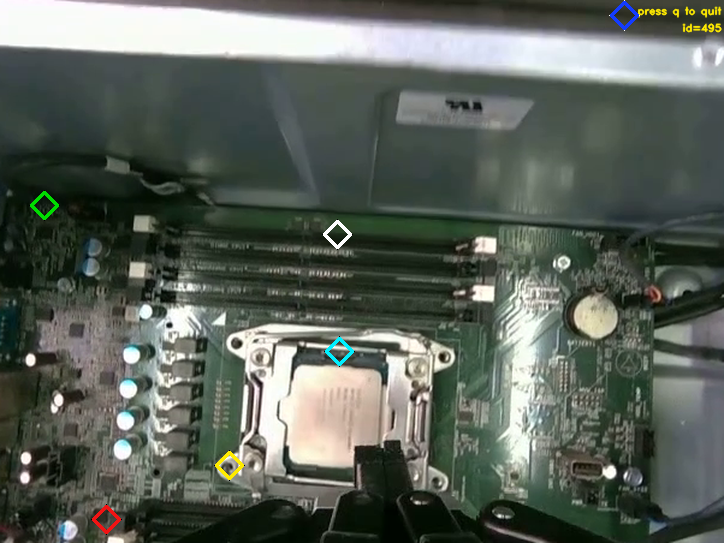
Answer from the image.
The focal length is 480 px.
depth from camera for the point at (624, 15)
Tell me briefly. About 7.3 cm from the camera.
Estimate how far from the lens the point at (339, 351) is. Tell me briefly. I'd estimate 21.2 cm.
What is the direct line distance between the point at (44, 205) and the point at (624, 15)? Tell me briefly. It comes to 23.9 cm.
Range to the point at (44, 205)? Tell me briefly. It's 21.9 cm away.
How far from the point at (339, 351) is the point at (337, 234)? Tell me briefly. About 5.3 cm, straight-line.
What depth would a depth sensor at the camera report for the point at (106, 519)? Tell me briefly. 20.6 cm, roughly.
